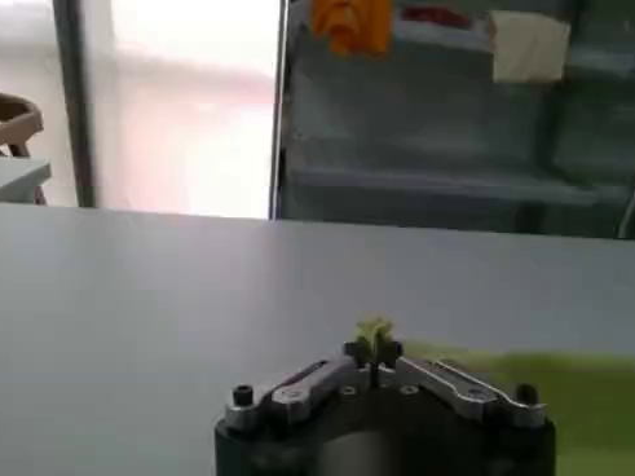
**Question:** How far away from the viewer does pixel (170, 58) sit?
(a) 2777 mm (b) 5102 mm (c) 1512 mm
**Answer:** c

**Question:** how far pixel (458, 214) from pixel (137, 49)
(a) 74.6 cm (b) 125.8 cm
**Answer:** b

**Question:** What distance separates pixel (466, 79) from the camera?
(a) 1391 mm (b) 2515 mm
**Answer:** a

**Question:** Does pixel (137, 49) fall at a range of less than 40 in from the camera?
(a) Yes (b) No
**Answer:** b

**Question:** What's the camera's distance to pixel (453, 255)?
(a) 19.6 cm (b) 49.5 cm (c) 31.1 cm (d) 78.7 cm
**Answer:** b

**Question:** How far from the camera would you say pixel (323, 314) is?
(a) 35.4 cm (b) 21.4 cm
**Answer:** a

